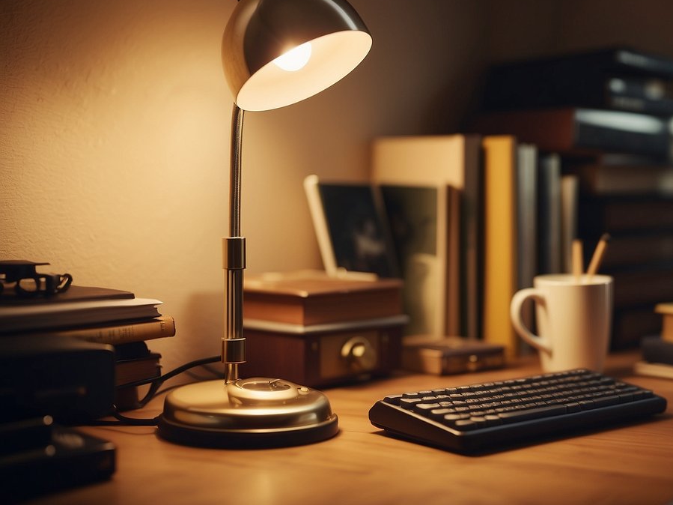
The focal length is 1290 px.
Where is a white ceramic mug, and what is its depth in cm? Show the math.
Pixel: (567, 320)
Edges: (543, 275), (597, 371)
Size in the image = sqrt((597 - 543)**2 + (371 - 275)**2) = 110 px
Real size ~ 11.1 cm
Depth = focal length * real size / size in the image = 1290 * 11.1 / 110 = 130.2 cm
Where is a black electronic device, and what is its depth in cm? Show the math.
Pixel: (513, 410)
Edges: (371, 420), (663, 398)
Size in the image = sqrt((663 - 371)**2 + (420 - 398)**2) = 293 px
Real size ~ 24.3 cm
Depth = focal length * real size / size in the image = 1290 * 24.3 / 293 = 107.0 cm
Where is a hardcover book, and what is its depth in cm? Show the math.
Pixel: (500, 239)
Edges: (500, 135), (506, 354)
Size in the image = sqrt((506 - 500)**2 + (354 - 135)**2) = 219 px
Real size ~ 23.8 cm
Depth = focal length * real size / size in the image = 1290 * 23.8 / 219 = 140.2 cm
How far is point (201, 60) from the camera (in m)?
1.286
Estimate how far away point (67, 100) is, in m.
1.178
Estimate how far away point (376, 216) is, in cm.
142.1
